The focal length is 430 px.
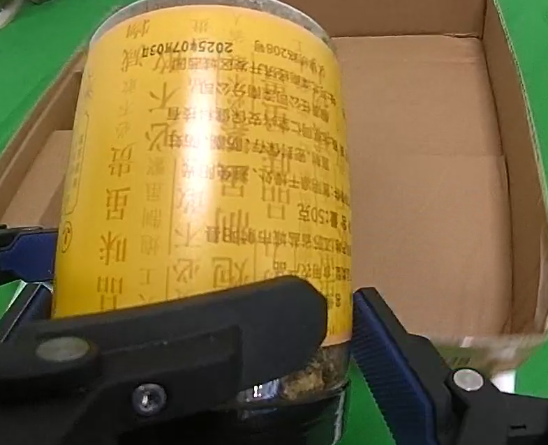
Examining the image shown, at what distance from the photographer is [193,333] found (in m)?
0.067

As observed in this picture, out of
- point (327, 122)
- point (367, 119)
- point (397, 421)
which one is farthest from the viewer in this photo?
point (367, 119)

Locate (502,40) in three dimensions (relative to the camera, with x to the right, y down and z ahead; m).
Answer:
(0.194, -0.139, 0.292)

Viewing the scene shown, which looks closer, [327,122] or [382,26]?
[327,122]

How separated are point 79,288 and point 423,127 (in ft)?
1.030

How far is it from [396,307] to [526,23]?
356 millimetres

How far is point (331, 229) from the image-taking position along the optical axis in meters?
0.107

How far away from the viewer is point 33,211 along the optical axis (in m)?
0.316

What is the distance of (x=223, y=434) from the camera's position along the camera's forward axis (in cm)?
8.4

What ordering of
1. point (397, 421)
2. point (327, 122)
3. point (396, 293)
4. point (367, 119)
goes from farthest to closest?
point (367, 119) > point (396, 293) > point (327, 122) > point (397, 421)

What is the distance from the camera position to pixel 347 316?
10.8 cm

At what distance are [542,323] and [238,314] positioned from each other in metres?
0.171

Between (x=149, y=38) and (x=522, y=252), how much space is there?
9.53 inches

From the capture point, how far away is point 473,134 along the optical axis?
320mm

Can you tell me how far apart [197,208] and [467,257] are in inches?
9.25

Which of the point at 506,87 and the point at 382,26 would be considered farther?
the point at 382,26

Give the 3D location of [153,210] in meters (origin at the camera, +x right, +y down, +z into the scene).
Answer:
(-0.026, -0.002, 0.091)

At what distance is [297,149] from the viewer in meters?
0.104

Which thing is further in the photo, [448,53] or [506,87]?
[448,53]

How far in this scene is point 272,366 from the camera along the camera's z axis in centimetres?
7.6

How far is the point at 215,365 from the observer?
0.063 metres

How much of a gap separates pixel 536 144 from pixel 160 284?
0.236 m

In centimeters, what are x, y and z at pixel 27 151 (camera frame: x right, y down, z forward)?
(-23.4, -6.4, 35.7)
